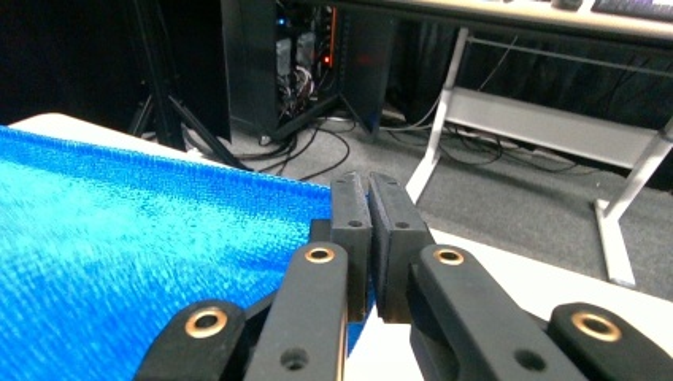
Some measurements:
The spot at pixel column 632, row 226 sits 1372 mm from the camera.
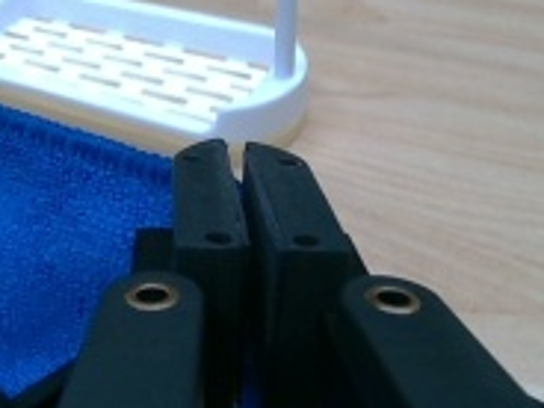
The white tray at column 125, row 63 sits 272 mm from the camera.
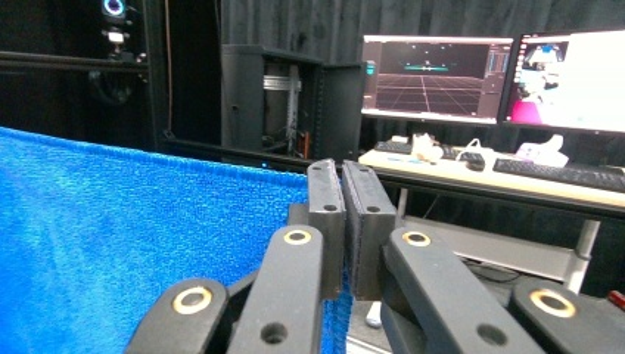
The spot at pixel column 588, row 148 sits 1191 mm from the camera.
